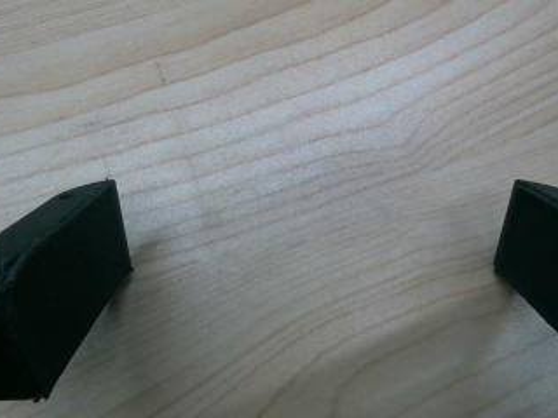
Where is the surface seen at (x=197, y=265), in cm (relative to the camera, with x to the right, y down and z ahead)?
(-2.3, 1.6, 10.7)

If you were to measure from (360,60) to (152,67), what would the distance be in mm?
65

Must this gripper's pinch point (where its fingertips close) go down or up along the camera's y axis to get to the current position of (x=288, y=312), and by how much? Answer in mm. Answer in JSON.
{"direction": "down", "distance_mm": 33}

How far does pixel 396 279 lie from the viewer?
0.353 feet

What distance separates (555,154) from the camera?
108 mm

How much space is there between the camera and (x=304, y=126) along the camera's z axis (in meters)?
0.111

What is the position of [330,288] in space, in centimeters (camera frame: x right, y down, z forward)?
(1.5, 2.2, 10.7)

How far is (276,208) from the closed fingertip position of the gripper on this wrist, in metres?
0.010

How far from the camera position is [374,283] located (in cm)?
10.7

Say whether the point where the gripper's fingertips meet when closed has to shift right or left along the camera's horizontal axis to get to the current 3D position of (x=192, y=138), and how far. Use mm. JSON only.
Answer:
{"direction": "left", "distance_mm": 32}

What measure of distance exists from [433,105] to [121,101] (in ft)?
0.308

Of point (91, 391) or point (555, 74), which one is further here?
point (555, 74)

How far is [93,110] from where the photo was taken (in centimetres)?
11.2

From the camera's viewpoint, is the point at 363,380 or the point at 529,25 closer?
the point at 363,380

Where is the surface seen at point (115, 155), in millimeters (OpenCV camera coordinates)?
(-46, -15, 107)

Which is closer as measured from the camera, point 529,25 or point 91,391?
point 91,391

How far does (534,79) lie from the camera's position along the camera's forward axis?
11.8cm

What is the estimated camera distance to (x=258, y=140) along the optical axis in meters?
0.110

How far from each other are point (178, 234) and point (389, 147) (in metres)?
0.066

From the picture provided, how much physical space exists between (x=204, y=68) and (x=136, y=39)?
1.00 inches

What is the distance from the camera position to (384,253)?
0.110 metres

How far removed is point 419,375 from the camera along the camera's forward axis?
3.93 inches

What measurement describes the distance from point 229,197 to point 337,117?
40 mm

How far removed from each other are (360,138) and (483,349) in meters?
0.068

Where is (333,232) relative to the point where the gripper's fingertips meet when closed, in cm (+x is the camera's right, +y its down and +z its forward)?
(0.8, 1.2, 0.4)
